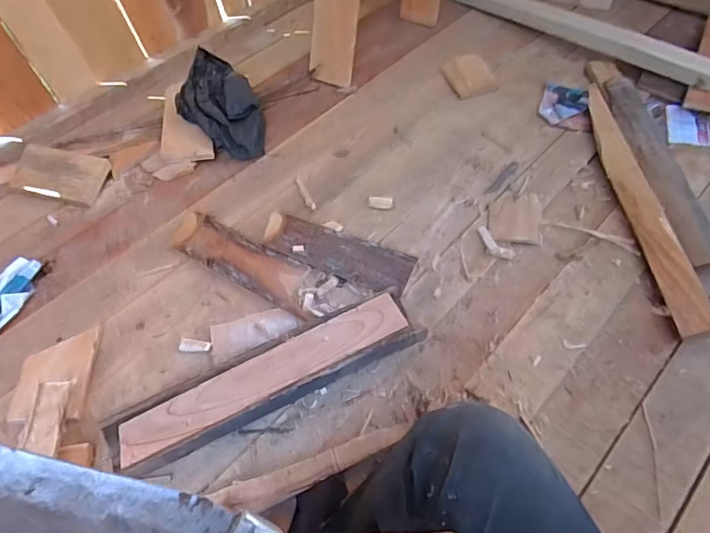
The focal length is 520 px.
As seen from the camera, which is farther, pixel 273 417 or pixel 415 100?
pixel 415 100

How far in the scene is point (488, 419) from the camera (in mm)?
476

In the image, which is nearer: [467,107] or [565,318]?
[565,318]

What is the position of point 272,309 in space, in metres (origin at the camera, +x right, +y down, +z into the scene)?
(-0.124, 0.065, 0.777)

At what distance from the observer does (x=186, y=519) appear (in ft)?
0.59

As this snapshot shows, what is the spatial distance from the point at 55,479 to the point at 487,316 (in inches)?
26.17

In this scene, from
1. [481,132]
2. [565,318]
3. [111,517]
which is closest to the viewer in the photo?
[111,517]

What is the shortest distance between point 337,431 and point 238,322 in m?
0.22

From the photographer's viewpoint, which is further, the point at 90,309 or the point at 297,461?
the point at 90,309

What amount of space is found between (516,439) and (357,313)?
0.29m

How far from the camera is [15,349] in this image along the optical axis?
761 mm

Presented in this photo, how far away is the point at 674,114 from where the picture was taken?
1.01 meters

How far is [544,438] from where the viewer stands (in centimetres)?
64.7

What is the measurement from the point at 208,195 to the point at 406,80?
495 mm

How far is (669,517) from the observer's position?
591mm

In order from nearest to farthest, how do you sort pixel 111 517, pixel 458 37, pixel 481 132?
pixel 111 517 → pixel 481 132 → pixel 458 37

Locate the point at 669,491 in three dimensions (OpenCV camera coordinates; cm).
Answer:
(36.7, 26.2, 60.4)

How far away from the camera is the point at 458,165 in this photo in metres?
0.95

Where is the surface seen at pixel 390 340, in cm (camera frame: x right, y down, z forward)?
(4.7, 9.7, 67.9)

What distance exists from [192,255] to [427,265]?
0.38 metres

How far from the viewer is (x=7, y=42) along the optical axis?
94.8 cm

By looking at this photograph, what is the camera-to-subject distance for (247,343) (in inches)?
29.26

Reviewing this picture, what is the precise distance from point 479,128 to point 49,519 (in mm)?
976
